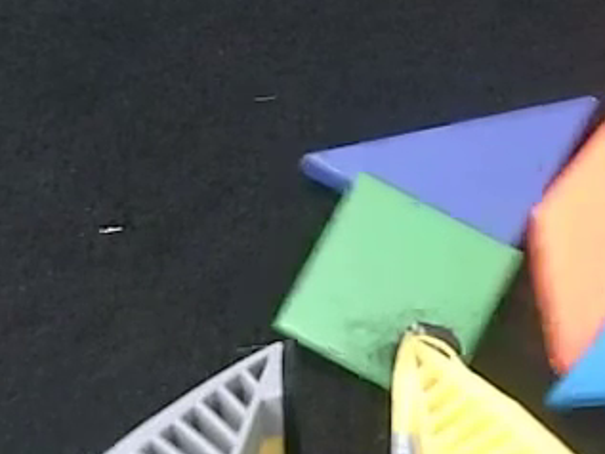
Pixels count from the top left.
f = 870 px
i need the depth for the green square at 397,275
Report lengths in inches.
6.4 in
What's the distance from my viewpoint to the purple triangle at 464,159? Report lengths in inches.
7.0 in
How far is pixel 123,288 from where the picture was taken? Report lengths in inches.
6.8 in
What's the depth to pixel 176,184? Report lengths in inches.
7.2 in
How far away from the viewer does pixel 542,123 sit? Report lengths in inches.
7.2 in
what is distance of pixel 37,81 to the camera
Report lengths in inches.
7.5 in
